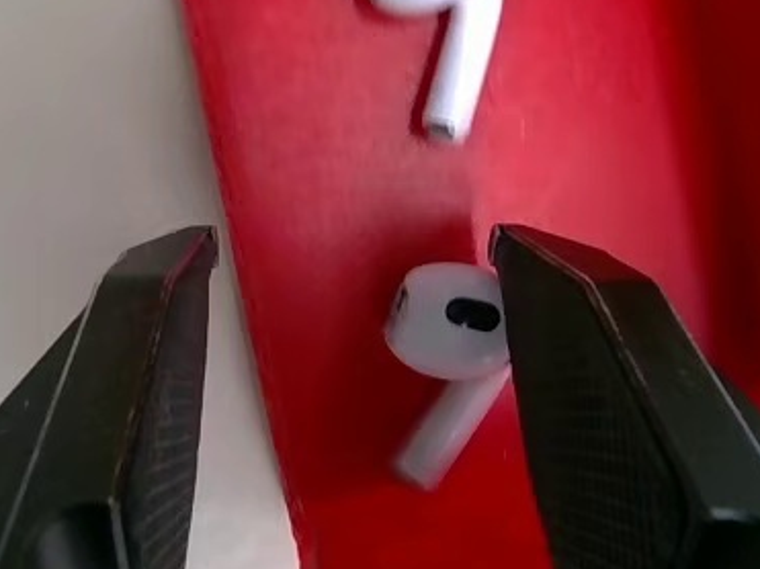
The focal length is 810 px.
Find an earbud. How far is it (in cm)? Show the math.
Pixel: (445, 332)
Opposite edges: (440, 265), (455, 457)
Apparent size = √((455 − 440)² + (457 − 265)²) = 193 px
Real size ≈ 2.9 cm
Distance = focal length × real size / apparent size = 810 × 2.9 / 193 = 12.2 cm
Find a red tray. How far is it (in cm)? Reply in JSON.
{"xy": [697, 113], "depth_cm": 12.9}
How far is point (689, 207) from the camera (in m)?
0.13
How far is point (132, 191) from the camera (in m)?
0.12
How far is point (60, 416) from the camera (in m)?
0.06
